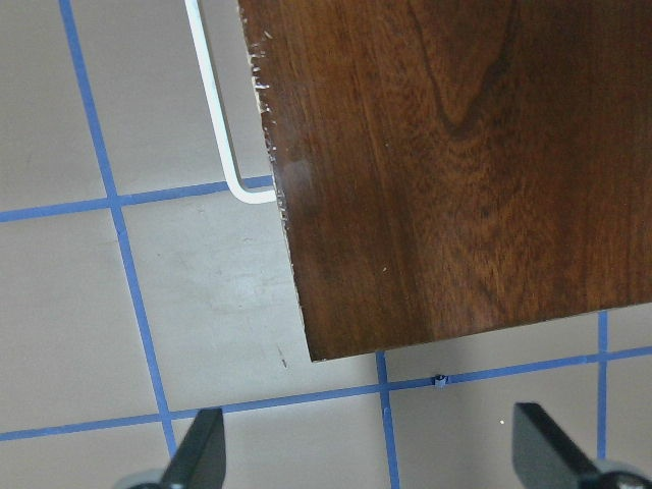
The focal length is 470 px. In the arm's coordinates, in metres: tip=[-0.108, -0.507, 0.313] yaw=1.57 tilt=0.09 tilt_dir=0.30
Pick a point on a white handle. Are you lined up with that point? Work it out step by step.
White handle: at (222, 129)
Where the gripper would land: (346, 309)
Offset right in the image ≈ -0.077 m
Offset up in the image ≈ 0.104 m
Image right, in the arm's axes = (cos(yaw), sin(yaw)) = (cos(1.57), sin(1.57)) = (0.001, 1.000)
Image up, in the arm's axes = (-sin(yaw), cos(yaw)) = (-1.000, 0.001)
Move = offset right × image right + offset up × image up = -0.077 × (0.001, 1.000) + 0.104 × (-1.000, 0.001) = (-0.104, -0.077) m
Goal = tip + move = (-0.108, -0.507) + (-0.104, -0.077) = (-0.212, -0.584) m
Length of the move = √((-0.104)² + (-0.077)²) = 0.129 m
Lined up (within 0.02 m)? 0.129 ≥ 0.02, so no
